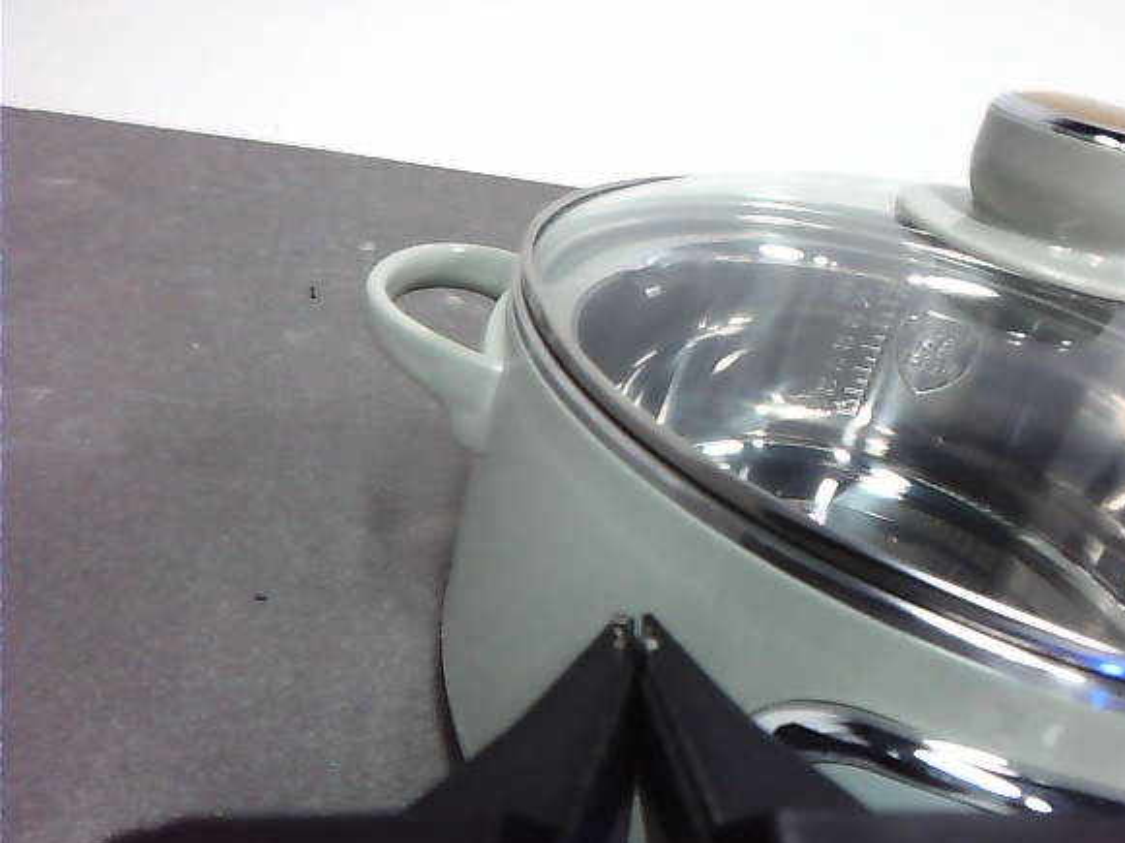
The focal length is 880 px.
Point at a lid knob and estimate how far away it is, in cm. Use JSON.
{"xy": [1077, 173], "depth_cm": 17.9}
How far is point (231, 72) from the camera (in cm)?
65.8
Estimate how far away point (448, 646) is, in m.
0.240
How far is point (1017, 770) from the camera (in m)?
0.139
